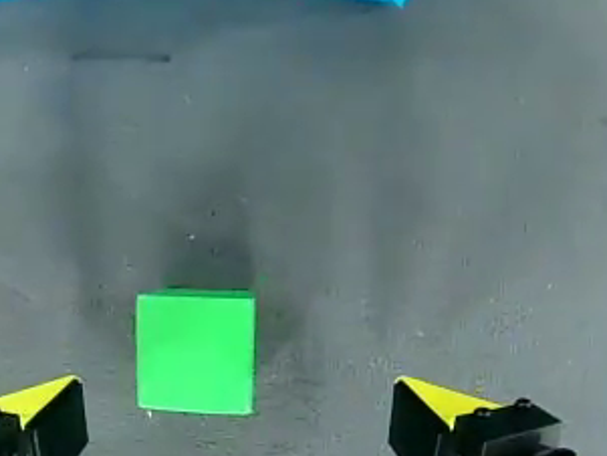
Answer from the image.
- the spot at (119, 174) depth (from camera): 12.4 centimeters
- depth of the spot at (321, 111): 13.0 centimeters
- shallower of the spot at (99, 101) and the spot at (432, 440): the spot at (432, 440)
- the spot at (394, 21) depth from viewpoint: 13.5 centimeters
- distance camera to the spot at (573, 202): 13.4 centimeters
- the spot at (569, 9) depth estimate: 14.3 centimeters
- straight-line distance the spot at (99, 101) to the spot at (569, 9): 19.4 centimeters
